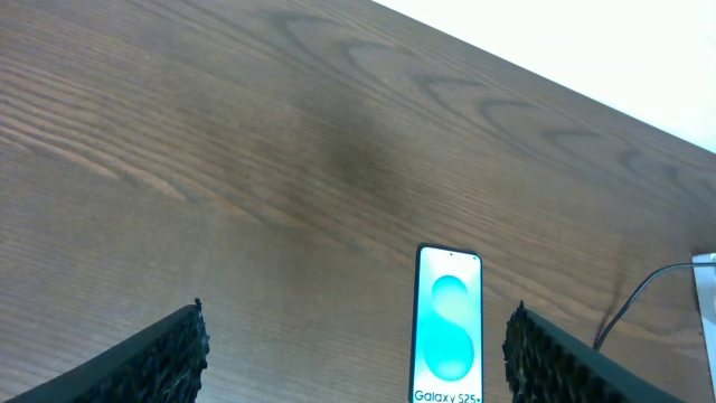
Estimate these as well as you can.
Can you confirm the phone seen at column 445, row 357 lies to the right of the end effector? Write 1 for yes and 0 for no. 1
What's the approach-axis offset to the phone from the fingertips? Measure in mm. 181 mm.
